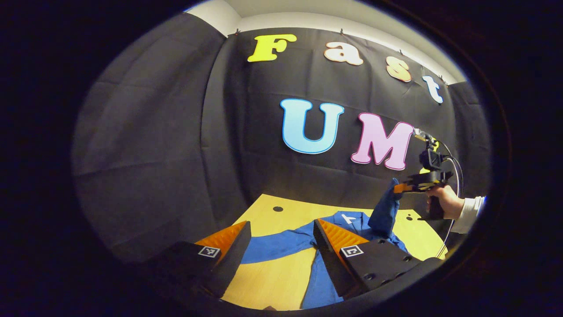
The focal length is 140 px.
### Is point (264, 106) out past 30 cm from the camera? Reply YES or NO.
YES

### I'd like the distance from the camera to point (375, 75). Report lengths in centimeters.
Depth: 53.0 cm.

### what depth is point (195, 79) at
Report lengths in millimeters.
I'd estimate 557 mm.

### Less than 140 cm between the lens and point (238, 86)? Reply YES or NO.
YES

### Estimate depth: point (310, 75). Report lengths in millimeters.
The depth is 621 mm.

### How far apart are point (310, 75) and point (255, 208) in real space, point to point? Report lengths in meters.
0.884 m

